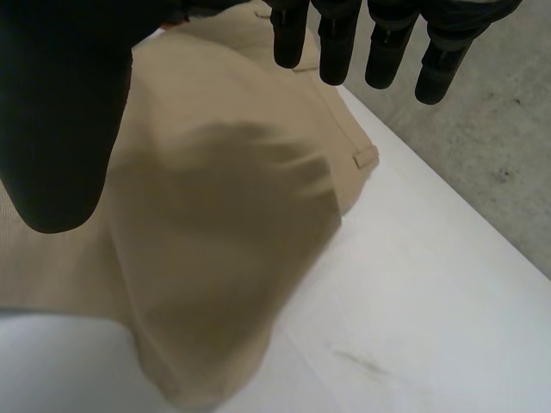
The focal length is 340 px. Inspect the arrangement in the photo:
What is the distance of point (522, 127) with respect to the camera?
0.541 meters

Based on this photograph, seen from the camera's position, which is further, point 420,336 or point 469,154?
point 469,154

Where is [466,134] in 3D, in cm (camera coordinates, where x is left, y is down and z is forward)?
(-34.1, -12.2, 59.2)

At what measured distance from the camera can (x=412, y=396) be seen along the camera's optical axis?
0.303 m

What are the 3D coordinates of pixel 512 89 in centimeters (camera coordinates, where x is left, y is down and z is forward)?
(-38.7, -18.3, 54.0)

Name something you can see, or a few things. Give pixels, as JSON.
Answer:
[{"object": "trousers", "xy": [225, 216]}]

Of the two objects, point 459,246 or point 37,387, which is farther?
point 459,246

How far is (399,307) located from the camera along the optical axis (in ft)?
1.179

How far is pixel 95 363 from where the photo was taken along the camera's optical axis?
239 millimetres

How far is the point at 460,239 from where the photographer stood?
19.61 inches

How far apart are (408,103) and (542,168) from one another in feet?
0.797

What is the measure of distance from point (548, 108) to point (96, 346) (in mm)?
665

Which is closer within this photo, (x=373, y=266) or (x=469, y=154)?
(x=373, y=266)

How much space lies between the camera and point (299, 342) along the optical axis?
0.295 metres

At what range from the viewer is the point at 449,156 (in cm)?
61.5

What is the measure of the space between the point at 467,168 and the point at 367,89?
0.245 metres

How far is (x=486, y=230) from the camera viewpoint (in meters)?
0.566

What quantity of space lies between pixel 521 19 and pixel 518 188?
0.264m
